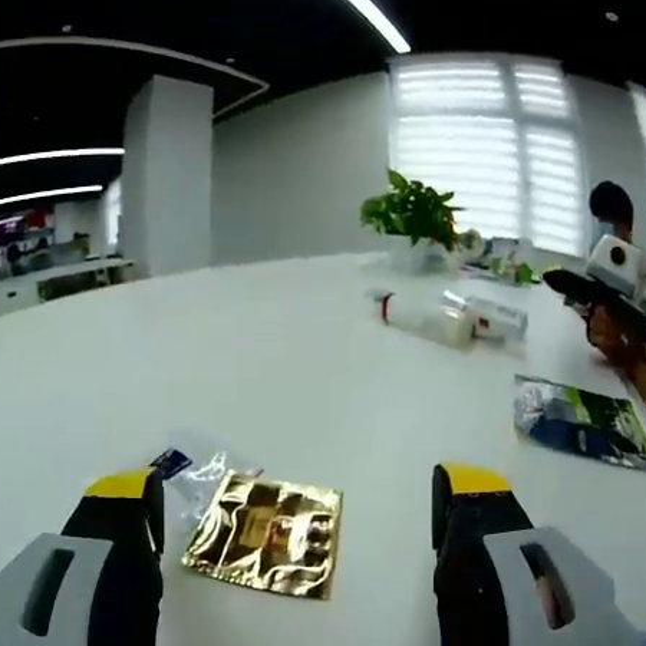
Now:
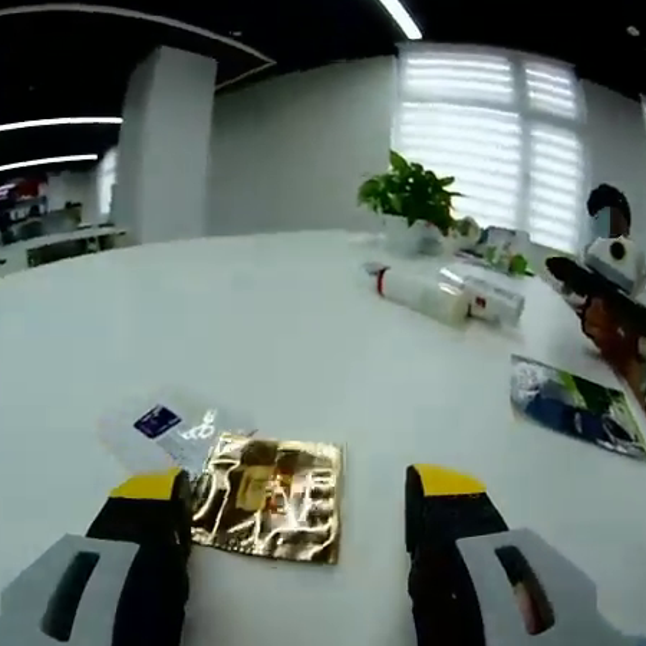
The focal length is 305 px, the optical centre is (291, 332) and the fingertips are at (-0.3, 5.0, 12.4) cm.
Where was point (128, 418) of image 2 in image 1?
[140, 460]
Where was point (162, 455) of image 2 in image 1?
[176, 496]
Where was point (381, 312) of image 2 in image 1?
[385, 339]
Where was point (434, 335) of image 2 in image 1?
[439, 359]
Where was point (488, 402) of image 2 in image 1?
[492, 427]
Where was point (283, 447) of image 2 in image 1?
[286, 489]
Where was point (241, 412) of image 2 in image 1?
[249, 454]
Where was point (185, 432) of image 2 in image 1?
[196, 474]
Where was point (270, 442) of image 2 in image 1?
[274, 485]
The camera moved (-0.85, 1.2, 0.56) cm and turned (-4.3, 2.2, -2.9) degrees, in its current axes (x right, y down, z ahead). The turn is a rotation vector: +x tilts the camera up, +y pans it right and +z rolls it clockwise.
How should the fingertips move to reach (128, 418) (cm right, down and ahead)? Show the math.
Match in image 1: (140, 460)
Lens distortion: too large to triangulate
Estimated depth ≈ 15.2 cm
Right of the camera ≈ -9.4 cm
Down from the camera ≈ 4.9 cm
From the fingertips = (right, down, depth) - fingertips = (-9.4, 4.9, 15.2) - (-0.3, 5.0, 12.4) = (-9.1, -0.1, 2.8) cm
Would closing now pinch that exact spot? no
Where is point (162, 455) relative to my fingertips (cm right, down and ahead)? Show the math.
Match in image 1: (176, 496)
Lens distortion: too large to triangulate
Estimated depth ≈ 13.1 cm
Right of the camera ≈ -6.3 cm
Down from the camera ≈ 6.0 cm
From the fingertips = (right, down, depth) - fingertips = (-6.3, 6.0, 13.1) - (-0.3, 5.0, 12.4) = (-6.0, 1.0, 0.7) cm
Would closing now pinch that exact spot? no
